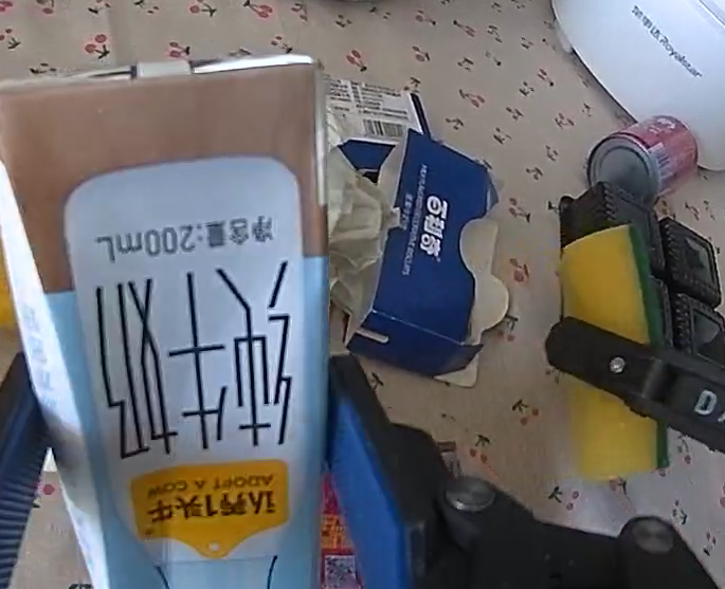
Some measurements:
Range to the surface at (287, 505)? Roughly 113 mm.
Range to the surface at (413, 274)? Roughly 271 mm.
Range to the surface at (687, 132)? Roughly 389 mm.
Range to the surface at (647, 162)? Roughly 351 mm.
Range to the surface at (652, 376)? Roughly 172 mm.
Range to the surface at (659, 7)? Roughly 379 mm.
